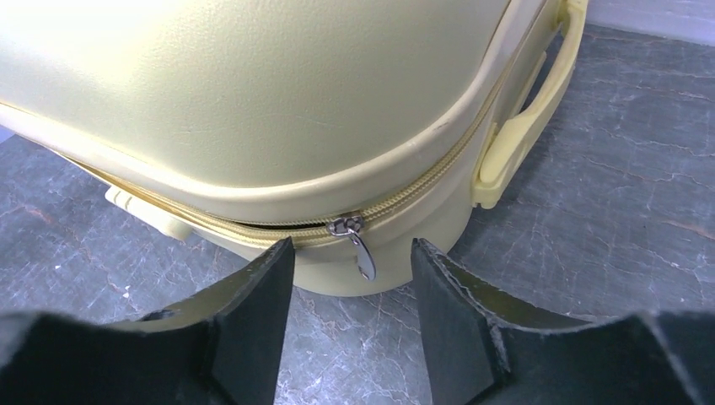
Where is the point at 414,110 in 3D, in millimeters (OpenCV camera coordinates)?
(19, -30, 118)

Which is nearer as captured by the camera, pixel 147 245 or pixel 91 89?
pixel 91 89

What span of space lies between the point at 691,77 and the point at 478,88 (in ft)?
0.923

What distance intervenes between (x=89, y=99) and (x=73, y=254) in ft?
1.084

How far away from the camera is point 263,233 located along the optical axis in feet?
0.493

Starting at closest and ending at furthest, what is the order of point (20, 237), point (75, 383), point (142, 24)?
point (75, 383) → point (142, 24) → point (20, 237)

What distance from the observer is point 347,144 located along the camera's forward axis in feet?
0.381

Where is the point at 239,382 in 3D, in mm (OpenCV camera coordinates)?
(-26, 39, 80)

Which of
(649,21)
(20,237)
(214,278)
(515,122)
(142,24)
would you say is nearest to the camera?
(142,24)

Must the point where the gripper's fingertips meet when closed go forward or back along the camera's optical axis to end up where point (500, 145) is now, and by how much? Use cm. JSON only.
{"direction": "forward", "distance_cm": 5.0}

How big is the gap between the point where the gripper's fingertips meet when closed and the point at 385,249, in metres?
0.025

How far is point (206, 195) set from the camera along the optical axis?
131mm

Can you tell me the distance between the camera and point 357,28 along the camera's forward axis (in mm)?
95

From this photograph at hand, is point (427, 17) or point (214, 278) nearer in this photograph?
point (427, 17)

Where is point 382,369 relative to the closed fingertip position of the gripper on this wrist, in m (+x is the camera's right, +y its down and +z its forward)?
(0.018, 0.086, 0.075)

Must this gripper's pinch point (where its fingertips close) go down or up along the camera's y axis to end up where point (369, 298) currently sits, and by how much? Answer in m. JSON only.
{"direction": "down", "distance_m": 0.049}

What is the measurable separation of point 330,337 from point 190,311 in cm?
18.4

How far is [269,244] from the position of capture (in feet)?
0.497

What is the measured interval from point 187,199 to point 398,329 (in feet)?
0.518

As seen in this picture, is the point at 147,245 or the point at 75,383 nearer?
the point at 75,383

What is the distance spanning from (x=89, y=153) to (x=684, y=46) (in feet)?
1.425

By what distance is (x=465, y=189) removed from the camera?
18.7cm

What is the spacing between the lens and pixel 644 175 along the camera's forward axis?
0.827 feet

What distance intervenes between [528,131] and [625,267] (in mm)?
106

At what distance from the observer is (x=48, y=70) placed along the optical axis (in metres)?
0.116

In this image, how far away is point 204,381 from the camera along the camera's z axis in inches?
2.45

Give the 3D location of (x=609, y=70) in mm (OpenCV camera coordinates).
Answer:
(222, -117, 317)
